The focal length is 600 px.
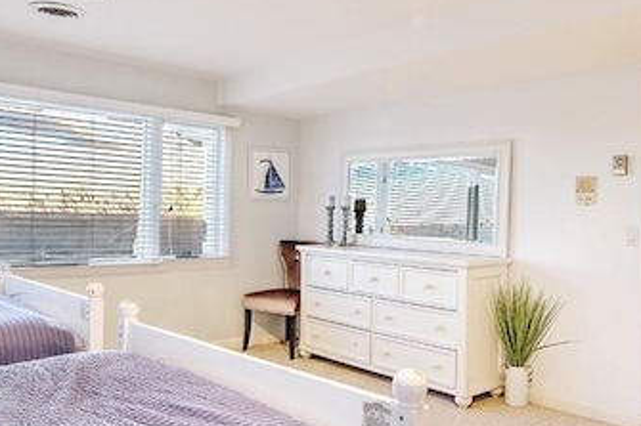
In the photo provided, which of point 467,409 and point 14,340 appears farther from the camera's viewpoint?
point 467,409

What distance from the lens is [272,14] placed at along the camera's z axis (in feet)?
10.7

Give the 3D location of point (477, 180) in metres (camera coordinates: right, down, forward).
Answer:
(1.09, -0.22, 4.13)

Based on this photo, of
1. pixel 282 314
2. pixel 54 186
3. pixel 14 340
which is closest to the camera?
pixel 14 340

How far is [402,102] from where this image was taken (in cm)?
463

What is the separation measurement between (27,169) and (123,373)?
103 inches

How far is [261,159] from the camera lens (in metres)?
5.24

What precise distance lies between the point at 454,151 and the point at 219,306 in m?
2.24

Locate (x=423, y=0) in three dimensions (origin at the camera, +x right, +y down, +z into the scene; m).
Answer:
(0.52, -1.05, 2.97)

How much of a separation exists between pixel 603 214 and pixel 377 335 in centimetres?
170

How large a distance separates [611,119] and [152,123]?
317cm

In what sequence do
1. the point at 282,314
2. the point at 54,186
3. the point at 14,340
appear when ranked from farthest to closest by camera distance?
the point at 282,314
the point at 54,186
the point at 14,340

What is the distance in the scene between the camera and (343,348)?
4504 millimetres

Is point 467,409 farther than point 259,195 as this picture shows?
No

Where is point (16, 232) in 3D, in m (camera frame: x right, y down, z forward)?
(-1.94, 0.12, 3.95)

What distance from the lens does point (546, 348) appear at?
3716 mm

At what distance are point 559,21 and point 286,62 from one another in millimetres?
2020

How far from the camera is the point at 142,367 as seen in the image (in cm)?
193

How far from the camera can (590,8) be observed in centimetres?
257

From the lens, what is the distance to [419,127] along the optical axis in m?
4.53

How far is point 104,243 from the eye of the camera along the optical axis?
14.2 ft

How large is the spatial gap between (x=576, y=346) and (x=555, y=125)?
1.37 m
